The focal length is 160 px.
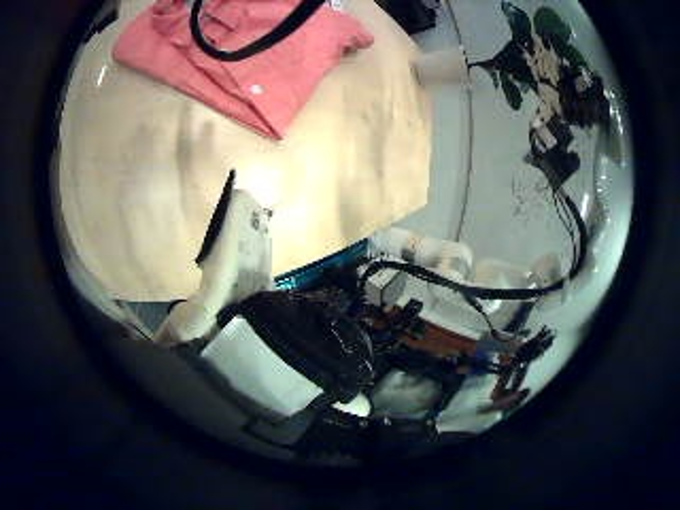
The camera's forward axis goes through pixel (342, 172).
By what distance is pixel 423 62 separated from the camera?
20.66 inches

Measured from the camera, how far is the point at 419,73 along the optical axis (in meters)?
0.553

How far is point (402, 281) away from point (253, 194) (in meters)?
1.502

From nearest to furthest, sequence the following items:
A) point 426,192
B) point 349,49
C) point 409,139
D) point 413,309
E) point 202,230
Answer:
point 202,230 < point 413,309 < point 349,49 < point 409,139 < point 426,192

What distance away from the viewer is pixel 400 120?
0.497m

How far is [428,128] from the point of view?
677 millimetres

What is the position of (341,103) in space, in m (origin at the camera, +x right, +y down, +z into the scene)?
(-0.003, -0.147, 0.326)

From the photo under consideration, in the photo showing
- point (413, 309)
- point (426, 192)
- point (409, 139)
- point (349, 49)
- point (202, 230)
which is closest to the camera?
point (202, 230)

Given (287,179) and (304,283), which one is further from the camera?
(304,283)

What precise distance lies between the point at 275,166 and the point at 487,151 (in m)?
1.231

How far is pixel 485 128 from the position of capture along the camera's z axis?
821mm

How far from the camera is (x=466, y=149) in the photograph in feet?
3.053

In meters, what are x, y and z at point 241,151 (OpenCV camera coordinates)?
(-0.149, -0.030, 0.211)

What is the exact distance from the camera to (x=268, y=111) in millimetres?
198

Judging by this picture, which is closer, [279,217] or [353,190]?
[279,217]

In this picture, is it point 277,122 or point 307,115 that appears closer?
point 277,122

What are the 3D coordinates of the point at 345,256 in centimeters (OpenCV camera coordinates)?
(0.8, 25.3, 45.1)

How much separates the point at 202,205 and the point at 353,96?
1.171 ft

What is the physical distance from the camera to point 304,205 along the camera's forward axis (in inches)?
11.59

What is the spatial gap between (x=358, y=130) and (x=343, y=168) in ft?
0.324

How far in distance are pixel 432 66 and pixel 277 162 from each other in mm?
658

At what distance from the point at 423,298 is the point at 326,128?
5.700ft

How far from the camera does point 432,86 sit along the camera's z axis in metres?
0.563
